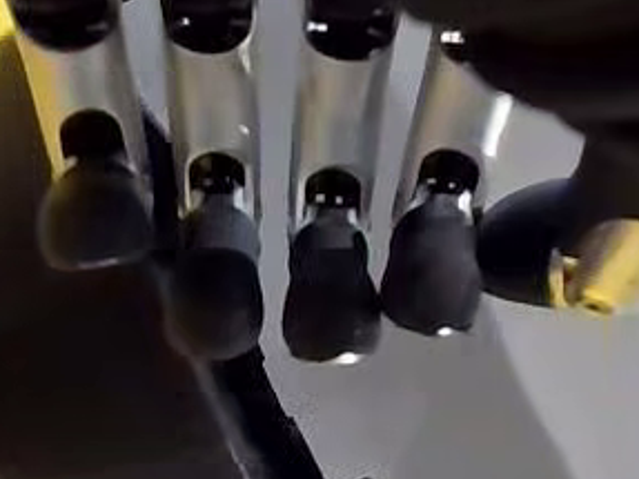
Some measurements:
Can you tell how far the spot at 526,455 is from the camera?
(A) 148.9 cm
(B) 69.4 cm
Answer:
(B) 69.4 cm
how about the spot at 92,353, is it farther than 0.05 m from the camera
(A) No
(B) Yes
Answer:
(B) Yes
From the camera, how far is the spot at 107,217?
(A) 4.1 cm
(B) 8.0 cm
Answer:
(B) 8.0 cm
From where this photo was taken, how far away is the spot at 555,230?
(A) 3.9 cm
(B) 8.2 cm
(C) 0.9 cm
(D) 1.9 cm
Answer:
(B) 8.2 cm
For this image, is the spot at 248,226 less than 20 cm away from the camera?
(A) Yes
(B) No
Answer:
(A) Yes
